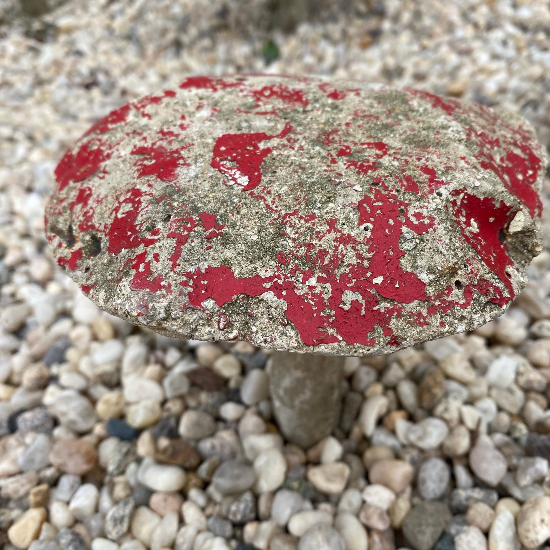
Would the tan pebble seen at column 74, row 456 go between two walls 0.06 m apart? (Y/N)

Y.

Work out how far the mushroom stem seen at column 306, row 395 is from the mushroom cap seen at column 299, row 214.

I get 0.165 m.

If you measured the mushroom cap with a tape, what would you get along its longest side?

Best guess, 0.256 m.

